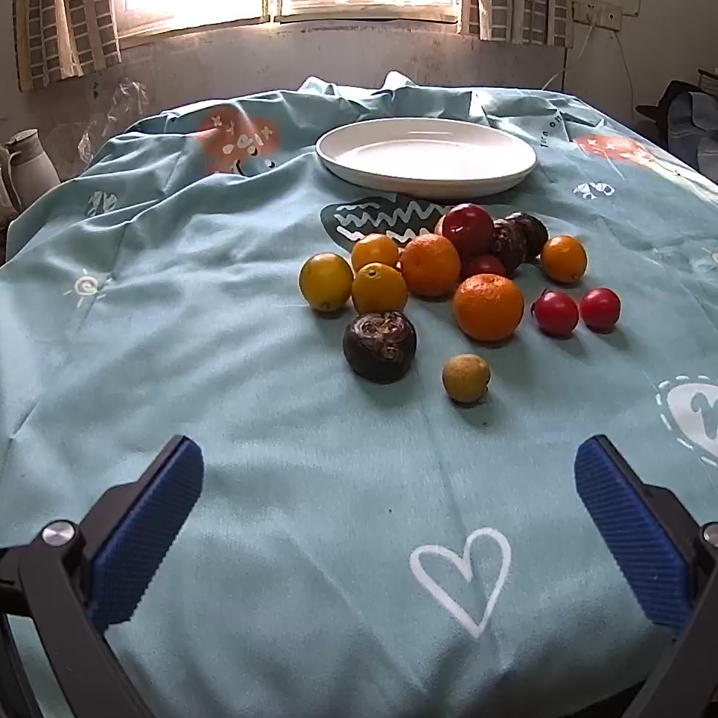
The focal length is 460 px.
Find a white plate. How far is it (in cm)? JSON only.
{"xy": [409, 156], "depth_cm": 54.5}
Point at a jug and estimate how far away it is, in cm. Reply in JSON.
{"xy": [28, 176], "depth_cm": 78.5}
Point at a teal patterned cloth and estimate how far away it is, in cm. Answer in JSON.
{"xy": [388, 576], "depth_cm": 16.2}
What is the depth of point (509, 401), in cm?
25.3
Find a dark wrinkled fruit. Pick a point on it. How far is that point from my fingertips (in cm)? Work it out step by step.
Where the fingertips would meet: at (385, 426), depth ≈ 13.1 cm
Dark wrinkled fruit: at (380, 340), depth ≈ 26.1 cm
Forward = object depth - fingertip depth = 26.1 - 13.1 = 13.0 cm
Right of the fingertips ≈ -0.3 cm
Down from the fingertips ≈ -1.6 cm
Distance = √(forward² + right² + down²) = √(13.0² + (-0.3)² + (-1.6)²) = 13.1 cm
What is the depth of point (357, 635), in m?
0.140
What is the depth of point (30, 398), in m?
0.224
